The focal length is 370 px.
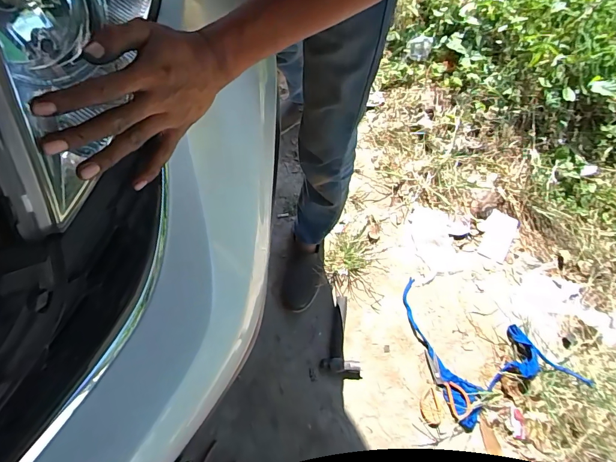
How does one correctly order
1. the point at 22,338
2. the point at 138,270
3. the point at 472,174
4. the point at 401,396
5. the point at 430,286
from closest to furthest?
1. the point at 22,338
2. the point at 138,270
3. the point at 401,396
4. the point at 430,286
5. the point at 472,174

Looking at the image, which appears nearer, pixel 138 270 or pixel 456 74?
pixel 138 270

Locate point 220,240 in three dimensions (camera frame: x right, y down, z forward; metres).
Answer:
(-0.104, 0.011, 0.442)

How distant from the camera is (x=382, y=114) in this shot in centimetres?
131.7

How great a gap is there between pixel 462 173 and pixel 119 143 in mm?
1197

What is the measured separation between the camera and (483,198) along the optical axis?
124.4 cm

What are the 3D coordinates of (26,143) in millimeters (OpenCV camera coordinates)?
(-218, -68, 291)

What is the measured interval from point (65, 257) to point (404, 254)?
0.98m

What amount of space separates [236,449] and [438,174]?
1.02 m

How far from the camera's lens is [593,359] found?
1.04 m

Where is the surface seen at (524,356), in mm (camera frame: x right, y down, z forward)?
(590, 343, 1021)

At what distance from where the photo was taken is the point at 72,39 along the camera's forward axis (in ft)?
1.25

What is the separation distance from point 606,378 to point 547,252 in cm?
37.9

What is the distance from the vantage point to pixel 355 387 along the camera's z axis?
3.311ft

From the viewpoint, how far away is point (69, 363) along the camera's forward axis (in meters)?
0.35

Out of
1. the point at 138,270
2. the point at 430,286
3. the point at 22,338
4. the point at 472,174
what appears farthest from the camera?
the point at 472,174

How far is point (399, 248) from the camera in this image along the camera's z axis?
1.18 m

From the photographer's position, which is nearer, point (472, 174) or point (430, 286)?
point (430, 286)

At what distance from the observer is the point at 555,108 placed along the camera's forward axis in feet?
4.22

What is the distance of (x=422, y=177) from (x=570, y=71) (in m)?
0.62

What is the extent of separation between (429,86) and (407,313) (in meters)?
0.82

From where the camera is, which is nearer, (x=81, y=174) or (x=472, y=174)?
(x=81, y=174)

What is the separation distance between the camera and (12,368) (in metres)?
0.31
